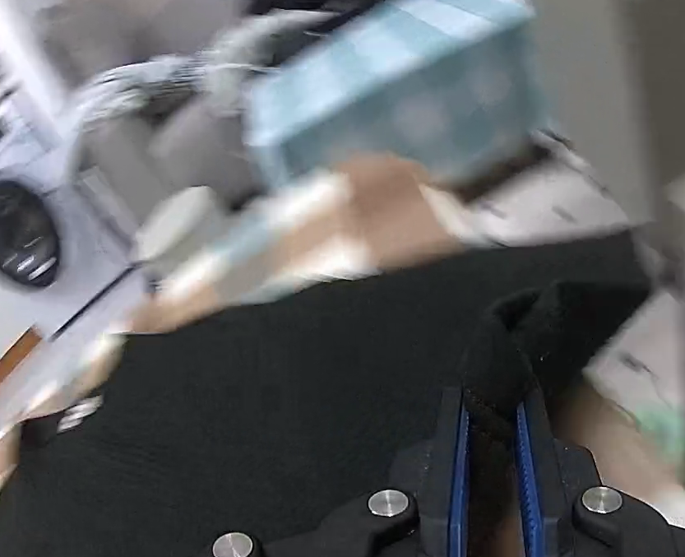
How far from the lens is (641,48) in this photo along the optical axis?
448 millimetres

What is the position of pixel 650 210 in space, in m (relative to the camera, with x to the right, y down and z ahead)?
(0.408, -0.096, 0.585)

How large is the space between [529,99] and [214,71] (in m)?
0.97

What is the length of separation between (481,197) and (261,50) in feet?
2.71

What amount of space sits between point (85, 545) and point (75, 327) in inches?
78.69

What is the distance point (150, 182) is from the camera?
1.67m

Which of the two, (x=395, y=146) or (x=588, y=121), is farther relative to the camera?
(x=395, y=146)

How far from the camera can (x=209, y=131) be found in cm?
161.2

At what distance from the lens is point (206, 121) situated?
1.59 m

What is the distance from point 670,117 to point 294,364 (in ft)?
1.71

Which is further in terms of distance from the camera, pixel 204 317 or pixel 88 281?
pixel 88 281

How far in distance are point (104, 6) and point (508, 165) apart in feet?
6.22

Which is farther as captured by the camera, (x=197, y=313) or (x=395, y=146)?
(x=395, y=146)

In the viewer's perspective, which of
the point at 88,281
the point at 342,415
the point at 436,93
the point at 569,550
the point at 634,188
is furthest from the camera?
the point at 88,281

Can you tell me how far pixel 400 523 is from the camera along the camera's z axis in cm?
8.2

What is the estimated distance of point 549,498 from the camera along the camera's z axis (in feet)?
0.27

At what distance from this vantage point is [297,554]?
8.3cm

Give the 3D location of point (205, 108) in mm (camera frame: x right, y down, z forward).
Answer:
(-477, -548, 1578)

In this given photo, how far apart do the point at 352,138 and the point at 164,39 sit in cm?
161.6

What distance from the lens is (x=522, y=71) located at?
37.79 inches

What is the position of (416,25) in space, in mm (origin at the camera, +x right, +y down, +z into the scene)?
(142, -589, 1071)

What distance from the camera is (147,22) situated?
2028 mm

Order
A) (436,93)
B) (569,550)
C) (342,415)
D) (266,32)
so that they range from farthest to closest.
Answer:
1. (266,32)
2. (436,93)
3. (342,415)
4. (569,550)
